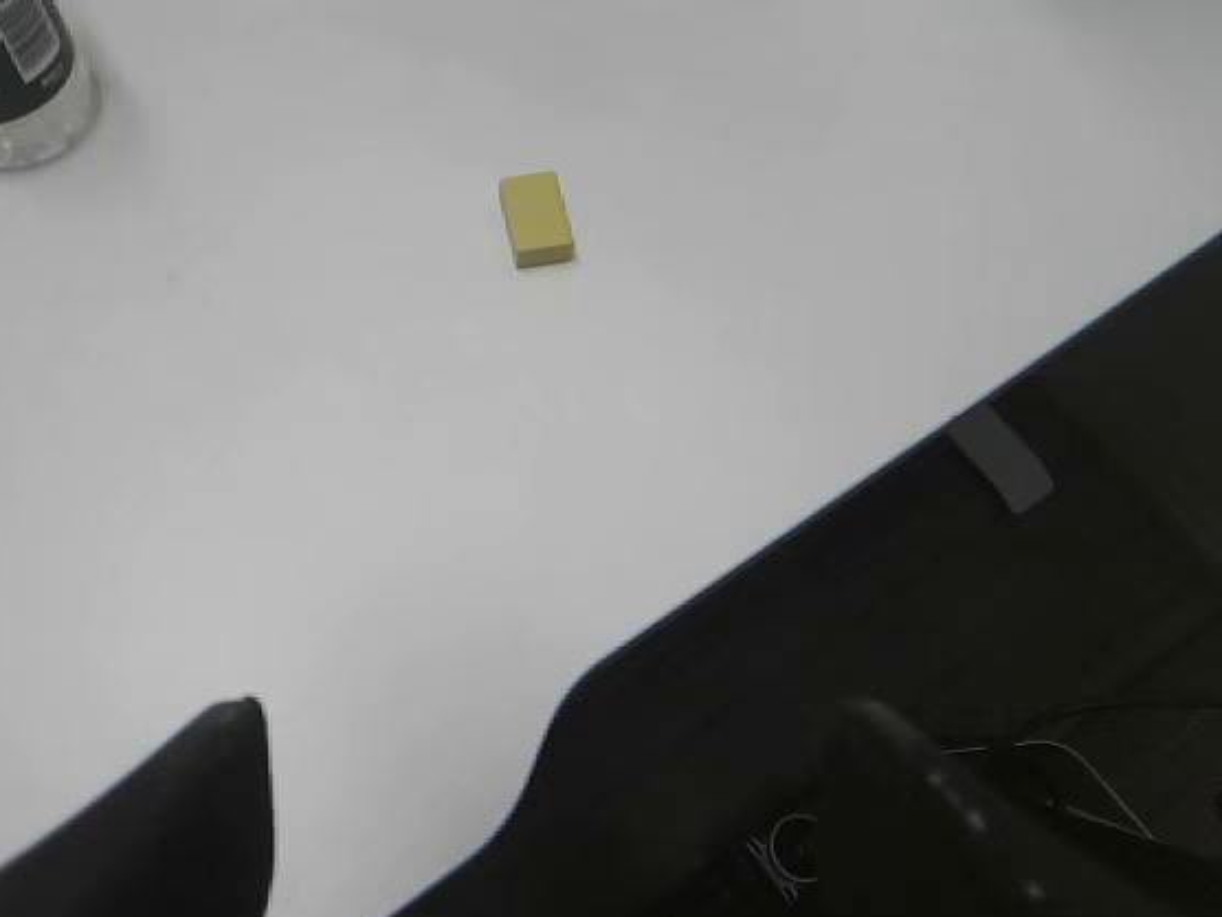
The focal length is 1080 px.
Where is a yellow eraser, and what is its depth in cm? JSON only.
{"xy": [535, 210], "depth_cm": 37.8}
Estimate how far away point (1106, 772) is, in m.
0.961
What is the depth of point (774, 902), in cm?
78.6
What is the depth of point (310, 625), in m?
0.329
